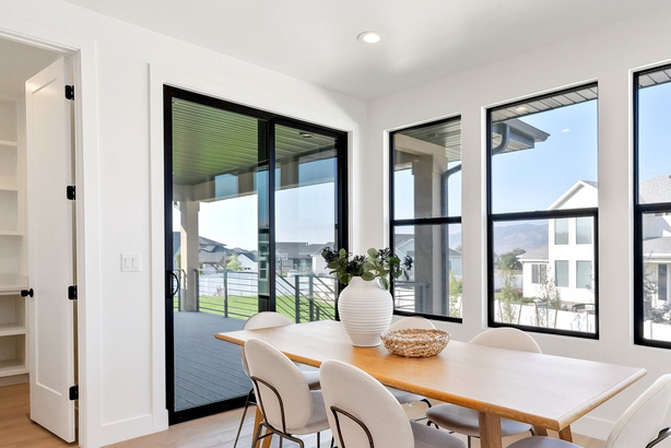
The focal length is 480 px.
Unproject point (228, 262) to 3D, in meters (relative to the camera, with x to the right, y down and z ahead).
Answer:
(-0.83, 0.32, 3.83)

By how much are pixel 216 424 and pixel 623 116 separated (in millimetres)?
3371

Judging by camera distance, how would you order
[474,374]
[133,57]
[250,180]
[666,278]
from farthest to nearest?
[250,180], [133,57], [666,278], [474,374]

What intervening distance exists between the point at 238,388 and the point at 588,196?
9.61ft

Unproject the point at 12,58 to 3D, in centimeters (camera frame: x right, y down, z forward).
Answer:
(-234, -119, 375)

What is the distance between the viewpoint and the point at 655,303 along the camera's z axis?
9.24 feet

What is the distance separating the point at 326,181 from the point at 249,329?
206 centimetres

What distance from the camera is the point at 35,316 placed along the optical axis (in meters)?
3.41

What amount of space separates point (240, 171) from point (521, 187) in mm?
2189

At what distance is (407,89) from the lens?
174 inches

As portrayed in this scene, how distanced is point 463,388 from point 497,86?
2808 mm

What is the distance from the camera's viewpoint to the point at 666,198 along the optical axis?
2.81 m

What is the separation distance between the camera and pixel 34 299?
11.3 feet

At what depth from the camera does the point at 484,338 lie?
2.45 metres

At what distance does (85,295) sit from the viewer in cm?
299

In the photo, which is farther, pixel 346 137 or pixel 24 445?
pixel 346 137

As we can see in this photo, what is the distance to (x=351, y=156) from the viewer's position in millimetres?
4649

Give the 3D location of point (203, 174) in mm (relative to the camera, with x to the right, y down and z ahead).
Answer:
(-982, -361, 3747)

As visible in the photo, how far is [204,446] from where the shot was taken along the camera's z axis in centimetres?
294

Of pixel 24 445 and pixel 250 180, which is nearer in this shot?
pixel 24 445

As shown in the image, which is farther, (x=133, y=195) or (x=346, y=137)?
(x=346, y=137)

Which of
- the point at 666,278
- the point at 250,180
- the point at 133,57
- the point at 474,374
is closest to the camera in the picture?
the point at 474,374

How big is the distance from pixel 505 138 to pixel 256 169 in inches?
78.8
